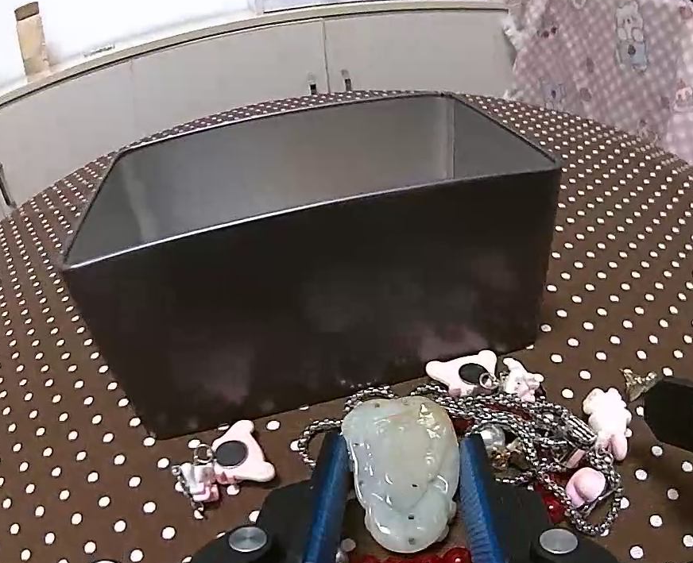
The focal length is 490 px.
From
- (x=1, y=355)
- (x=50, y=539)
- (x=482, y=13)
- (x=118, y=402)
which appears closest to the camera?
(x=50, y=539)

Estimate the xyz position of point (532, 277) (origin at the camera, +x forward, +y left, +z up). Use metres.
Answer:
(0.146, -0.058, 0.002)

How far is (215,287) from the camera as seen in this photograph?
0.12 m

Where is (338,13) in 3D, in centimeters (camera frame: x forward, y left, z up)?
(85.9, 2.9, 52.3)

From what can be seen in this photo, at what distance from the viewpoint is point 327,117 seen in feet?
0.64

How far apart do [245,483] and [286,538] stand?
0.06 m

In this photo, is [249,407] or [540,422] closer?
[540,422]

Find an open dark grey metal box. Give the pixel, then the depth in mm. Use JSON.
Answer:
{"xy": [315, 306], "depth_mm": 132}

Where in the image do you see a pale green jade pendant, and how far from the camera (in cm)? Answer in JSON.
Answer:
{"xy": [402, 472], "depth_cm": 11.0}

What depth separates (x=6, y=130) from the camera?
2.592 ft

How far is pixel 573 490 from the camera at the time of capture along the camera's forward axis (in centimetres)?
11.1

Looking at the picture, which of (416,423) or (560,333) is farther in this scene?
(560,333)

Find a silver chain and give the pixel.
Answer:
(529, 429)

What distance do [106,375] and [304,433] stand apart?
0.09 meters

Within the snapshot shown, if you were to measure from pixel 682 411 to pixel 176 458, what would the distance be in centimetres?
14.6

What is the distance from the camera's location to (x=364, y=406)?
127 millimetres

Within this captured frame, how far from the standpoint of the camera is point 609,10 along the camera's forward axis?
28.13 inches

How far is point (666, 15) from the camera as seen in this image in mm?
588

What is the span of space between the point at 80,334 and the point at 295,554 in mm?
168

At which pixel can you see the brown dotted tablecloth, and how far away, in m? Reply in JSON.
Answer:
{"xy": [5, 409], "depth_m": 0.164}

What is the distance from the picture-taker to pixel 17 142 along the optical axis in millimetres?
811
